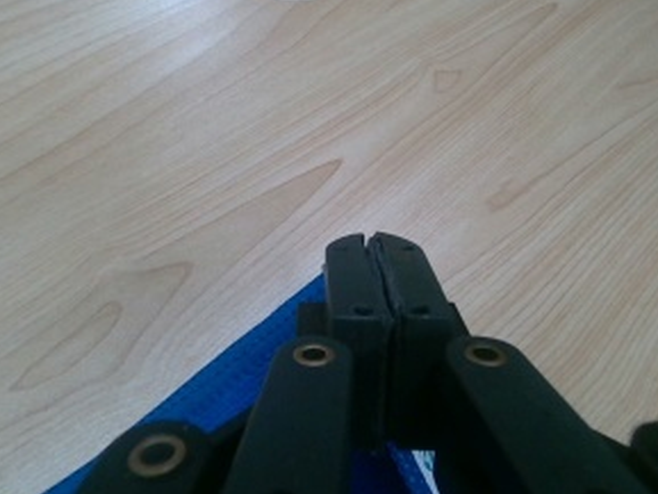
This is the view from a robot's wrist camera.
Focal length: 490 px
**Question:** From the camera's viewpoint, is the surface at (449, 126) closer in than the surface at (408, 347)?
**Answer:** no

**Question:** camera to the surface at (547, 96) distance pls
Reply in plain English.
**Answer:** The surface at (547, 96) is at a depth of 9.4 inches.

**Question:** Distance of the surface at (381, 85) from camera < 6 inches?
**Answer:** no

